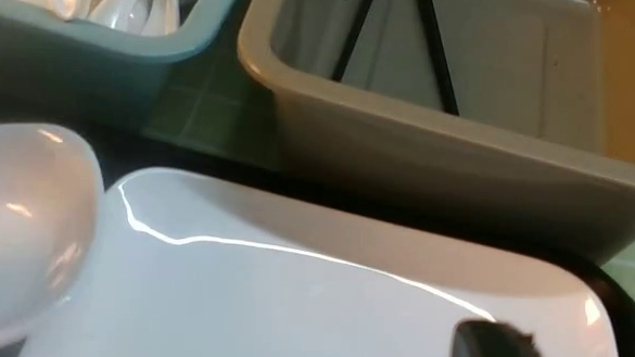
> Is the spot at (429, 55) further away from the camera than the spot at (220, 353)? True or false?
True.
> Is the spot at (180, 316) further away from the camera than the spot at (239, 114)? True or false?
False.
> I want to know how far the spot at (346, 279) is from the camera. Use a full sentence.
Seen from the camera, the spot at (346, 279) lies at a depth of 463mm.
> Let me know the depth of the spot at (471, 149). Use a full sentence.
The camera's distance to the spot at (471, 149) comes out to 423mm.
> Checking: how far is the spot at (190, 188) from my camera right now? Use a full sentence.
The camera is separated from the spot at (190, 188) by 461mm.
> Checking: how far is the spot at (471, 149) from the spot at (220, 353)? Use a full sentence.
The actual distance between the spot at (471, 149) and the spot at (220, 353) is close to 138mm.
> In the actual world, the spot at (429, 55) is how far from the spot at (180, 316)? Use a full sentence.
From the spot at (429, 55) to the spot at (180, 316) it is 250mm.
